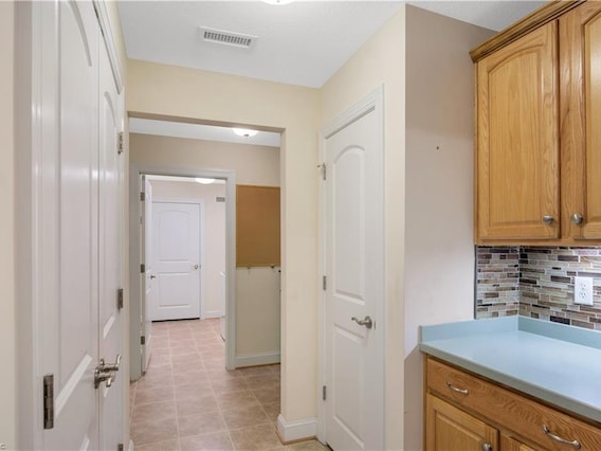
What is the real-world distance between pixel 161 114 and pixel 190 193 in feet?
14.0

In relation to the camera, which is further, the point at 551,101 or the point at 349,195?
the point at 349,195

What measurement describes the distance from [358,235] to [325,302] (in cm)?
63

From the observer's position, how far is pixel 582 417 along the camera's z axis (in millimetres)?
1063

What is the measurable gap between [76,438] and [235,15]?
1822 millimetres

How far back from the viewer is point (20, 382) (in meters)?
0.57

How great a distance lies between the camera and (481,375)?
1.37m

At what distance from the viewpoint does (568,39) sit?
1.42 metres

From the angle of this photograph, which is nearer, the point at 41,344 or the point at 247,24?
the point at 41,344

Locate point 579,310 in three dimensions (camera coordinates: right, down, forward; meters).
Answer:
(1.29, 0.39, 1.67)

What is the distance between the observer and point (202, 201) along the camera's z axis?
6.49 metres

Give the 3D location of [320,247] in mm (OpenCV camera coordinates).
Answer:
(140, 154, 2590)

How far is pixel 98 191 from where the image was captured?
1.26 meters

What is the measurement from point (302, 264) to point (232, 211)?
1.65m

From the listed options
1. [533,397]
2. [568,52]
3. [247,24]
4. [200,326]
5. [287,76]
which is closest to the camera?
[533,397]

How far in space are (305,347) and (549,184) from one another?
1815mm

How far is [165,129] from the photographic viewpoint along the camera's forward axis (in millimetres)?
3579

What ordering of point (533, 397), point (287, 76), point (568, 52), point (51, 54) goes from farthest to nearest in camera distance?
point (287, 76) > point (568, 52) > point (533, 397) > point (51, 54)

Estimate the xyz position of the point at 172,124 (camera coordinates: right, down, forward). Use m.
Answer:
(-1.19, -0.94, 3.44)

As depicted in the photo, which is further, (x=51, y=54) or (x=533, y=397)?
(x=533, y=397)

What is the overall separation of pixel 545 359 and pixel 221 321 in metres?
4.73

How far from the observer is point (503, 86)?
1.68 m

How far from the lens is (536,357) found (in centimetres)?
145
